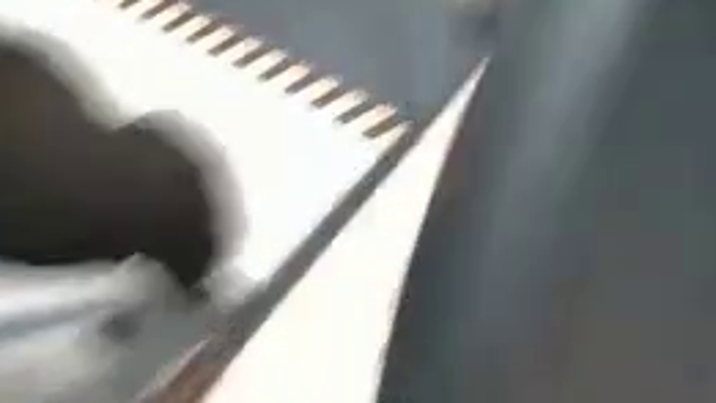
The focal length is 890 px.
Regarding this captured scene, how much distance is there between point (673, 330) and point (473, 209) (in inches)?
3.06

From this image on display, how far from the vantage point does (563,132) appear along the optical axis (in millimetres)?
90

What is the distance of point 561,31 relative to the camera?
3.62 inches

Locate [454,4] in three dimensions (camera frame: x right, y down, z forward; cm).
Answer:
(6.9, -14.3, 67.9)

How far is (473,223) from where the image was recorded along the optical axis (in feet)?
0.292

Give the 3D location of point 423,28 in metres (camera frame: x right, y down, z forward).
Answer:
(0.046, -0.124, 0.670)

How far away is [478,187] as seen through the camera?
0.090 m

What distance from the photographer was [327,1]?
2.299 feet

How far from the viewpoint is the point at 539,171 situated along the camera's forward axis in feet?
0.293

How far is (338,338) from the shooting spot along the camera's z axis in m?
0.465

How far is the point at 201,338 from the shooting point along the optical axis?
1.429 feet

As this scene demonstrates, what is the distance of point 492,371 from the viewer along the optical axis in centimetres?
8.8

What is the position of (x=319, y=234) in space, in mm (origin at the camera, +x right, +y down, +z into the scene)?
(-23, 20, 511)
